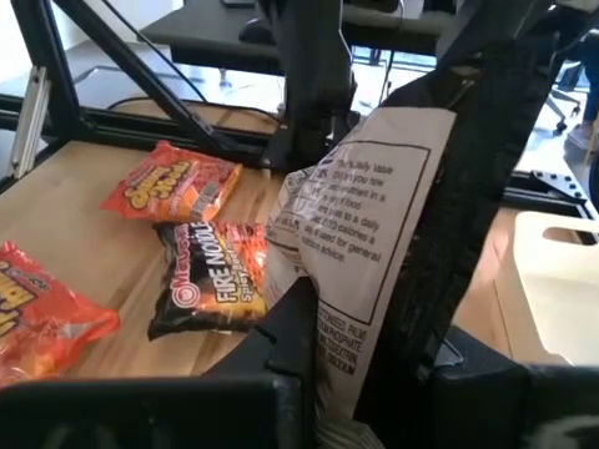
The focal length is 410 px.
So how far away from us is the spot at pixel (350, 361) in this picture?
Approximately 8 centimeters.

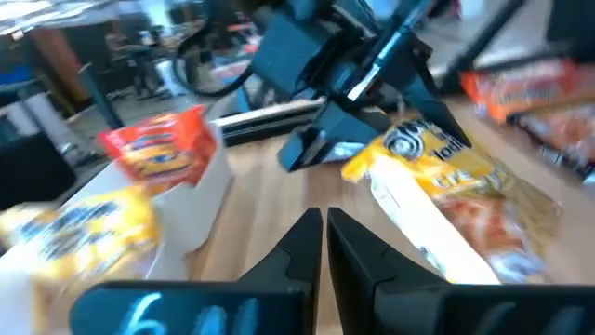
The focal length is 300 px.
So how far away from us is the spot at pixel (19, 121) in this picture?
Approximately 320 centimeters.

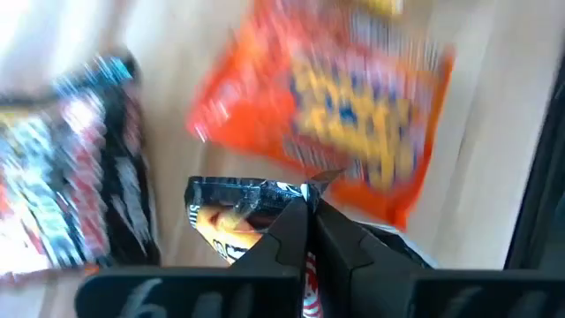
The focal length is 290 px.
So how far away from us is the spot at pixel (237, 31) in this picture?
Approximately 21 centimeters.

